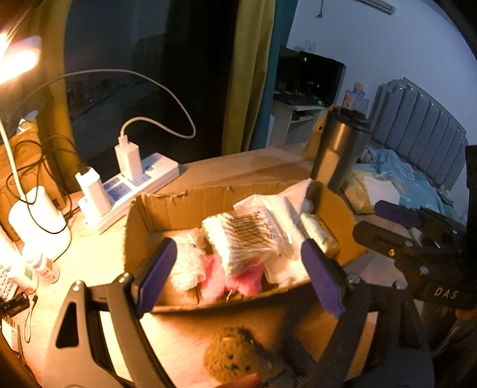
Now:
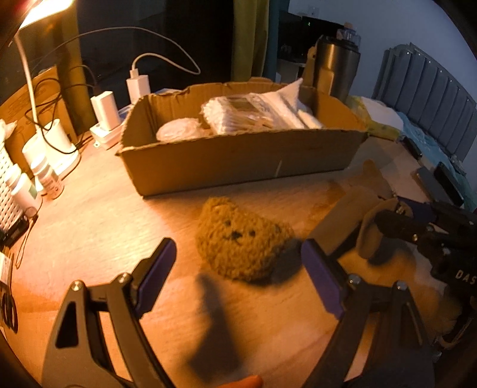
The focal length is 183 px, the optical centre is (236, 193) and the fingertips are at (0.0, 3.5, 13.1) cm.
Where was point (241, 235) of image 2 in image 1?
[238, 368]
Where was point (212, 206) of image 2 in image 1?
[221, 337]
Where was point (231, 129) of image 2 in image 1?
[237, 267]
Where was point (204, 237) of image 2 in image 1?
[210, 361]
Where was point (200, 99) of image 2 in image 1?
[199, 204]
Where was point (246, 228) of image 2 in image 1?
[244, 364]
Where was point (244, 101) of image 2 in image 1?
[249, 223]
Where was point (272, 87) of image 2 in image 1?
[278, 188]
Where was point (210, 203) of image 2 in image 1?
[219, 333]
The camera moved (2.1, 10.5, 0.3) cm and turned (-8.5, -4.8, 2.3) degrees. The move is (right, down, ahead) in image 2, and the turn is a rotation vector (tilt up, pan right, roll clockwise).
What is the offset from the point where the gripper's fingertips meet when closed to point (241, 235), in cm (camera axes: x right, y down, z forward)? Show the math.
In image 1: (238, 368)
Lens distortion: too large to triangulate
Estimated depth ≈ 12.0 cm
Right of the camera = (x − centre x) × depth / focal length = (241 − 236) × 12.0 / 183 = 0.3 cm
Down from the camera = (y − centre y) × depth / focal length = (235 − 193) × 12.0 / 183 = 2.8 cm
From the fingertips = (right, down, depth) − fingertips = (0.3, 2.8, 12.0) − (0.0, 3.5, 13.1) = (0.3, -0.7, -1.1) cm
Between the fingers? yes
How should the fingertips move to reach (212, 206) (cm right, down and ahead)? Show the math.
In image 1: (221, 337)
Lens distortion: too large to triangulate
Estimated depth ≈ 14.1 cm
Right of the camera = (x − centre x) × depth / focal length = (212 − 236) × 14.1 / 183 = -1.8 cm
Down from the camera = (y − centre y) × depth / focal length = (206 − 193) × 14.1 / 183 = 1.0 cm
From the fingertips = (right, down, depth) − fingertips = (-1.8, 1.0, 14.1) − (0.0, 3.5, 13.1) = (-1.8, -2.5, 1.0) cm
Between the fingers? no
